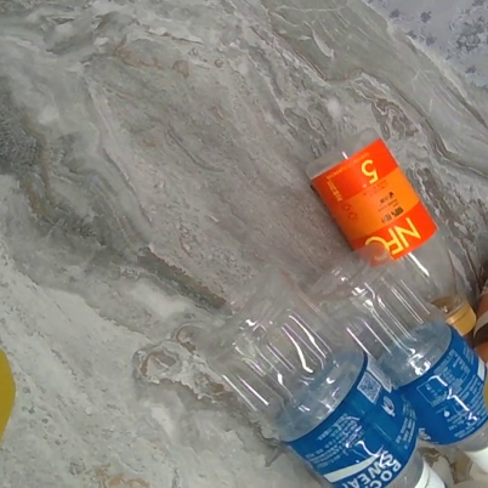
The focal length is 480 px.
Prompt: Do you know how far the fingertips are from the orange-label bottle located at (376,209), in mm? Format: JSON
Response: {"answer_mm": 244}

